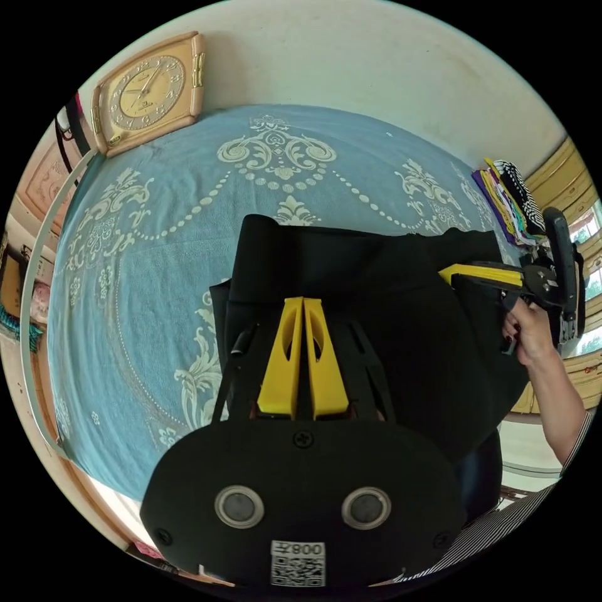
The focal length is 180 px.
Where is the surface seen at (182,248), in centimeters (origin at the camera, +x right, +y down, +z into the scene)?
(-18.2, -8.8, 22.2)

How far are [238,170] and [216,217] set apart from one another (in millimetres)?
124

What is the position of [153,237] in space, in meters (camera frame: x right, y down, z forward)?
(-0.247, -0.113, 0.215)

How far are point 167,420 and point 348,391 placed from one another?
25.3 centimetres

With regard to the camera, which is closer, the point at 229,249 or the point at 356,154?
the point at 229,249

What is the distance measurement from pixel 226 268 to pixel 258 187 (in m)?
0.161

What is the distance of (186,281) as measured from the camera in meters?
0.213

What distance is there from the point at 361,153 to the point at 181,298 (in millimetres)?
504

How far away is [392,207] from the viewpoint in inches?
11.89

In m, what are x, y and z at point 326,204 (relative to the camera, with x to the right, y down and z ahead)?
(0.040, -0.176, 0.275)

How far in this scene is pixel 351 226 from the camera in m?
0.272

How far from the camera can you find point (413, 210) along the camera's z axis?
315 mm

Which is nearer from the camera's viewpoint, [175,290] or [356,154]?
[175,290]

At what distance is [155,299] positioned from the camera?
0.200m

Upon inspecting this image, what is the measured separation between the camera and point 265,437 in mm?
47

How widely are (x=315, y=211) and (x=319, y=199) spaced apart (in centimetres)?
3.3

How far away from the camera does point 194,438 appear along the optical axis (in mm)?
43

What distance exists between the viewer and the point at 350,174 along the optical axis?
0.998 ft

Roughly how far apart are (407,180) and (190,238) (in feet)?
1.674

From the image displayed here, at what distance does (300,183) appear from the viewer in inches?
10.95

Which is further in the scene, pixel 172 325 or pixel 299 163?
pixel 299 163
